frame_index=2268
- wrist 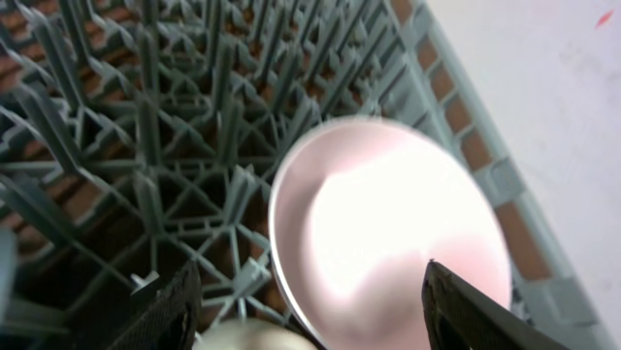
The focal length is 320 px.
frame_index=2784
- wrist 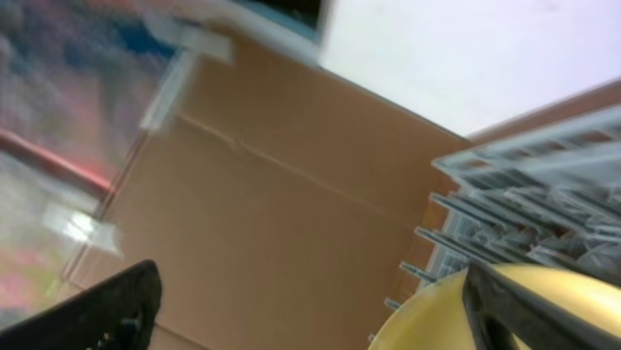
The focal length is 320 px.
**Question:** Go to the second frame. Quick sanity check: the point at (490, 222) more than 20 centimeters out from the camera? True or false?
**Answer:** true

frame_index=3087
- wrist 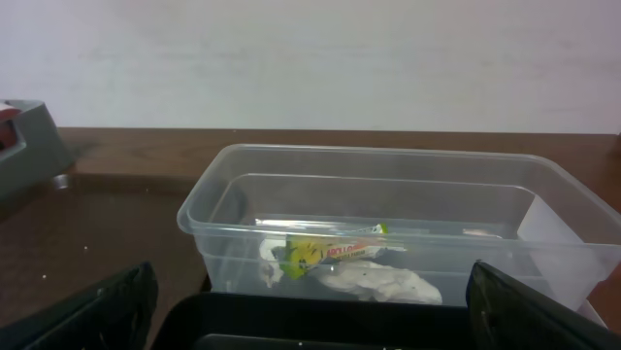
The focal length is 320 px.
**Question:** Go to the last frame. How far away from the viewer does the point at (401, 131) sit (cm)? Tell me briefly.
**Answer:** About 61.7 centimeters from the camera.

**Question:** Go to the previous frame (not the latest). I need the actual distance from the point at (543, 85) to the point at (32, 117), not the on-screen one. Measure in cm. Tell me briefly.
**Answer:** Somewhere around 89.4 centimeters.

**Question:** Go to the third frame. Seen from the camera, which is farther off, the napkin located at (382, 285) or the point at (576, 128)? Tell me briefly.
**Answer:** I think the point at (576, 128).

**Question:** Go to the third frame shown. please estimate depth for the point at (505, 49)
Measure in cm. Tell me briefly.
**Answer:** The depth is 53.5 centimeters.

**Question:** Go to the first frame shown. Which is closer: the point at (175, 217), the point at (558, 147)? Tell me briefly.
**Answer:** the point at (175, 217)

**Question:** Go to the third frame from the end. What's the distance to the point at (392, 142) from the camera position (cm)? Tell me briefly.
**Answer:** 18.2 centimeters, roughly.

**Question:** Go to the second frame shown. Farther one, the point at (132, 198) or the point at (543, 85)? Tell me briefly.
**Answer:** The more distant is the point at (132, 198).

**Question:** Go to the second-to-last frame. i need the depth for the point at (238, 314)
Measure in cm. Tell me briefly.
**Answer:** Its depth is about 61.5 centimeters.

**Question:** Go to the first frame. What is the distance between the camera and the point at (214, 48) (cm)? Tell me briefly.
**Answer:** 29.9 centimeters.

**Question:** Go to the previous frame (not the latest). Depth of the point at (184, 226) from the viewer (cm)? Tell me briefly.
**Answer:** I'd say 62.3 centimeters.

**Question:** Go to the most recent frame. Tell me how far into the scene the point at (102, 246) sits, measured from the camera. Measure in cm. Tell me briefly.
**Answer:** I'd say 34.0 centimeters.

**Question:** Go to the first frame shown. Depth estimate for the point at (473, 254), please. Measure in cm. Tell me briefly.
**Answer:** It's about 16.8 centimeters away.

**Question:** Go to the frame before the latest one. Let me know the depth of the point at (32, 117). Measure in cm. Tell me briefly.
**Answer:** Somewhere near 62.5 centimeters.

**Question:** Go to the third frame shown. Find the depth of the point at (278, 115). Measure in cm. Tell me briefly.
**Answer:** It's roughly 61.2 centimeters from the lens.

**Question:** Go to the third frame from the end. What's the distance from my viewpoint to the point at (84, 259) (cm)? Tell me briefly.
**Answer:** 20.5 centimeters from the camera.

